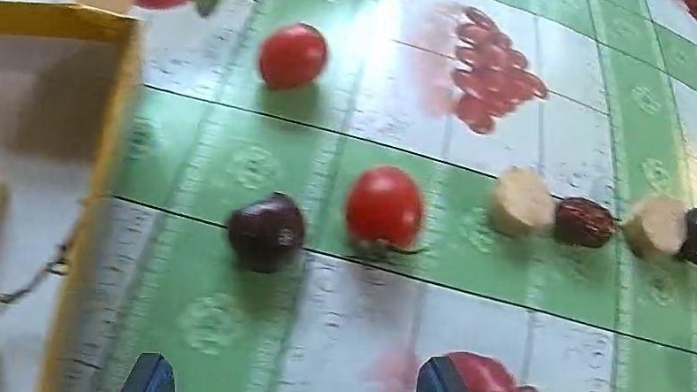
1. Suppose a tracker confused the two and placed the dark plum at the red date's location. In the image, is its error toward the right or left? Return JSON.
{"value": "right"}
2. If objects are stored in an array ordered by image column, with index 0 at the left, which gets index 0: the red date or the dark plum? Return JSON.
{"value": "the dark plum"}
